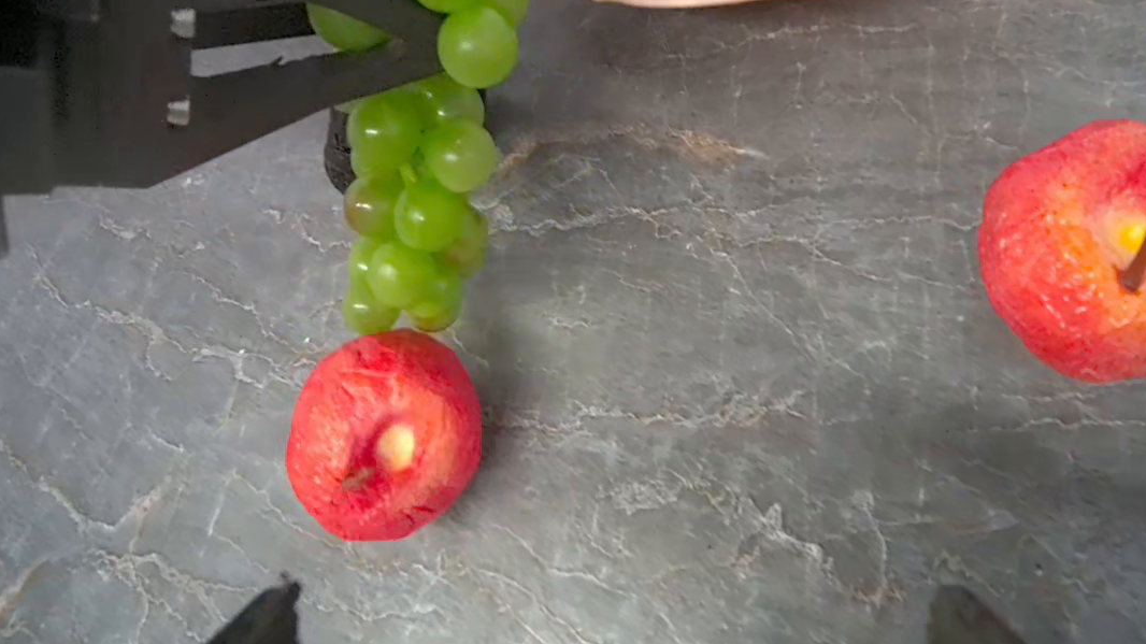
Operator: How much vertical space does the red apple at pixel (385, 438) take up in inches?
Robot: About 2.2 inches.
